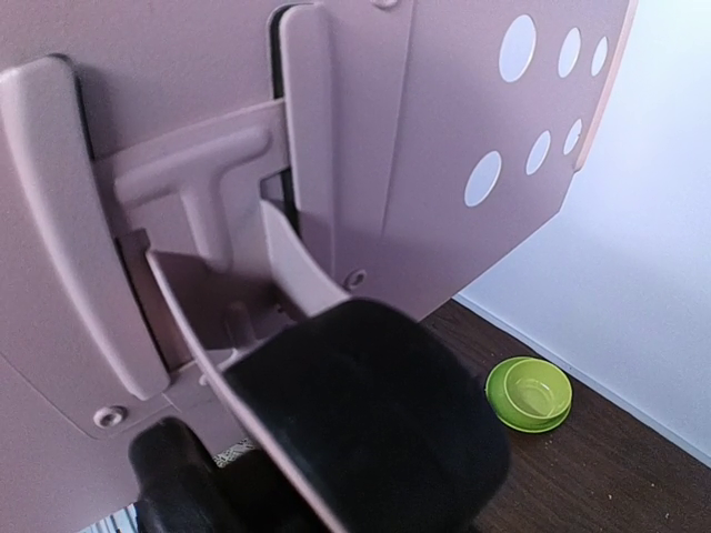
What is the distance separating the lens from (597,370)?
571 millimetres

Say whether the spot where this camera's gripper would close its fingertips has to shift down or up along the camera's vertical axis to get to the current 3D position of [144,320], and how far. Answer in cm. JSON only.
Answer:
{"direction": "up", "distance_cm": 4.1}

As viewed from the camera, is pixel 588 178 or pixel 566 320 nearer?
pixel 588 178

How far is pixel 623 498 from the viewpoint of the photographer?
39.3cm

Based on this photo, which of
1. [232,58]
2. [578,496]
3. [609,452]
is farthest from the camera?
[609,452]

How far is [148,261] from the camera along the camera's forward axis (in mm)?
73

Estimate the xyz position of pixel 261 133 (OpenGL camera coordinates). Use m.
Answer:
(-0.022, 0.028, -0.076)

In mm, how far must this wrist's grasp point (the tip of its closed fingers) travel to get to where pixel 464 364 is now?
586

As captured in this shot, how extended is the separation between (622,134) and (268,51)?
1.714ft

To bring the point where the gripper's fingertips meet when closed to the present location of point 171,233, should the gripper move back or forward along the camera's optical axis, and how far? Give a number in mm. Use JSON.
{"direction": "back", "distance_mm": 18}

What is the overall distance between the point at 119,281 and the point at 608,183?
572 mm

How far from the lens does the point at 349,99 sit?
3.55 inches

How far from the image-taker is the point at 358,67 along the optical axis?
86 millimetres

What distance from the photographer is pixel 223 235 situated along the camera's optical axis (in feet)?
0.270

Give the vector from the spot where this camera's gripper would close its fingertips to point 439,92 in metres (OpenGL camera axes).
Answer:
(0.023, 0.109, -0.018)

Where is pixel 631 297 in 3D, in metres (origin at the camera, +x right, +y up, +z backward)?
(0.420, -0.051, -0.479)

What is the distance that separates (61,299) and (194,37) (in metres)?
0.062

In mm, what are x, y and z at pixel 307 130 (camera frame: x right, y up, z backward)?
(-12, 31, -83)

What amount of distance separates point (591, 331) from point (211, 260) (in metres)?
0.654

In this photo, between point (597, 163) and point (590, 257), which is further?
point (590, 257)

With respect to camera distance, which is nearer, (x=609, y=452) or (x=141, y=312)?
(x=141, y=312)

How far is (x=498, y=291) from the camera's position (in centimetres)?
70.1

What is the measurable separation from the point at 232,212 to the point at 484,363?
2.084 feet

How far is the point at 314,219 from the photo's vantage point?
98 mm

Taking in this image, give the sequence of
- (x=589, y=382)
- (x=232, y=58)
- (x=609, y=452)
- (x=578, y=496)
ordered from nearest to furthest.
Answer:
(x=232, y=58)
(x=578, y=496)
(x=609, y=452)
(x=589, y=382)

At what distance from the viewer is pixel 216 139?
0.232 feet

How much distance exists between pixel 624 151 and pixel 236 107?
53.2cm
